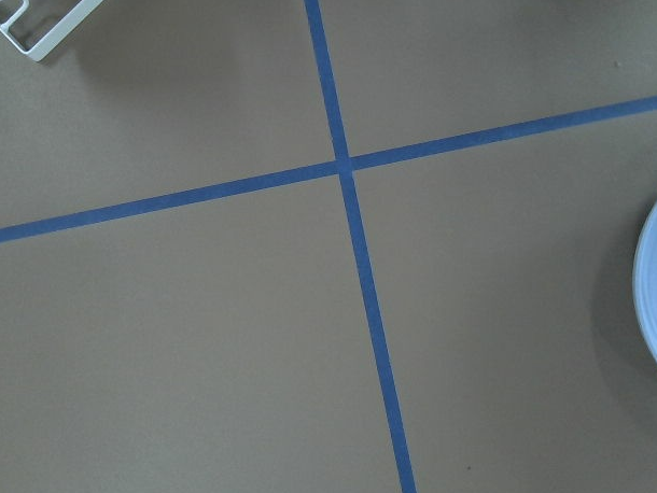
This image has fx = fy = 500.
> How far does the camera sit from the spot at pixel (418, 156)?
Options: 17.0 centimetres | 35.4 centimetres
35.4 centimetres
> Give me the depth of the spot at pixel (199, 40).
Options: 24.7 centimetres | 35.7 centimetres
35.7 centimetres
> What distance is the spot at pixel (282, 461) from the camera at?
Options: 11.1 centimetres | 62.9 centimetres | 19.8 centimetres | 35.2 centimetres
35.2 centimetres
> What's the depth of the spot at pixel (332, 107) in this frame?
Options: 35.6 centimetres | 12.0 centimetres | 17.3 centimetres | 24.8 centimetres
35.6 centimetres
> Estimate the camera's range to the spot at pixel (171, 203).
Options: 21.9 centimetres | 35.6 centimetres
35.6 centimetres
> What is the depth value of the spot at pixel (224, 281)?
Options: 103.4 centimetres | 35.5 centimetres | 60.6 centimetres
35.5 centimetres
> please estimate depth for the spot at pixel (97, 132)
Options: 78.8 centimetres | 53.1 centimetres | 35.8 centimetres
35.8 centimetres
